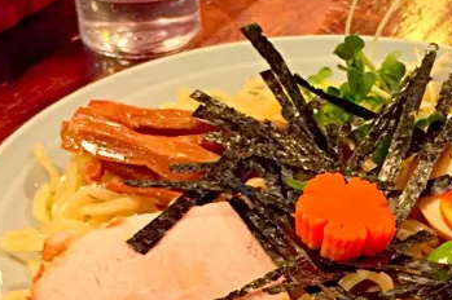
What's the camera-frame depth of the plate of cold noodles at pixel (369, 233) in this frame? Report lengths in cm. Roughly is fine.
about 43 cm
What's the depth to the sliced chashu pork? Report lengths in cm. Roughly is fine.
about 42 cm
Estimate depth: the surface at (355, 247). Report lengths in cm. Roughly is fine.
about 43 cm
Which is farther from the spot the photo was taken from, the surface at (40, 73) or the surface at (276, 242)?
the surface at (40, 73)
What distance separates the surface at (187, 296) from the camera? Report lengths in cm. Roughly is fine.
about 42 cm
